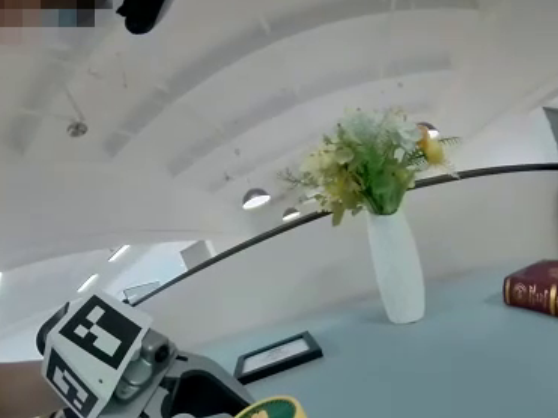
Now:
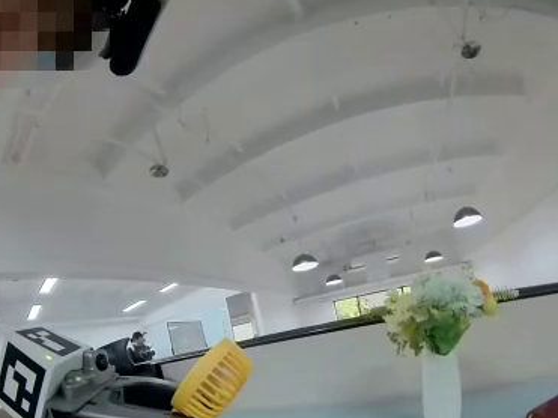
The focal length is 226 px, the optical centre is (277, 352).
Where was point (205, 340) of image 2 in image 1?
hidden
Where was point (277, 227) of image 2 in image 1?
[220, 165]
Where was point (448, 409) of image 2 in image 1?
[408, 282]
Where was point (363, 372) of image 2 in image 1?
[313, 275]
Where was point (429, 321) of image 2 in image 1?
[355, 160]
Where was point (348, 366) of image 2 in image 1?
[296, 271]
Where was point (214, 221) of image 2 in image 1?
[150, 171]
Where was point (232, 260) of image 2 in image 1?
[178, 209]
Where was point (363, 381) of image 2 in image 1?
[315, 285]
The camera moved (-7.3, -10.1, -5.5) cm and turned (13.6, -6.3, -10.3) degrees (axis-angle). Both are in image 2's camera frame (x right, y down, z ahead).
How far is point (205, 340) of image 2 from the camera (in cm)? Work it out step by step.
In image 1: hidden, so can't triangulate
Estimated depth ≈ 537.8 cm
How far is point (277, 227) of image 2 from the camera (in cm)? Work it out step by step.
In image 1: (220, 165)
Lens distortion: too large to triangulate
Estimated depth ≈ 448.5 cm
